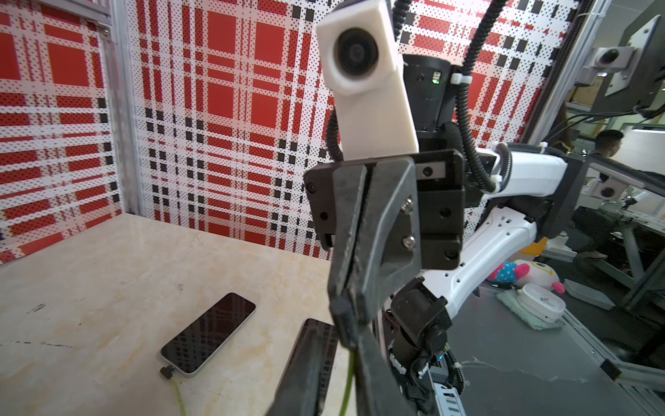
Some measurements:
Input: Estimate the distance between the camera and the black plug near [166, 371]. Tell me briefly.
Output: The camera is 33.5 centimetres from the black plug near [166, 371].
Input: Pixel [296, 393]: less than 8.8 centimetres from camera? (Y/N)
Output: Y.
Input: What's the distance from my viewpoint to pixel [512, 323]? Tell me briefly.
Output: 58.3 centimetres, roughly.
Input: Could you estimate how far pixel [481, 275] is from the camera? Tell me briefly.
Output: 38.5 centimetres or so.
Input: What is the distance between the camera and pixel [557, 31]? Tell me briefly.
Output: Depth: 51.6 centimetres.
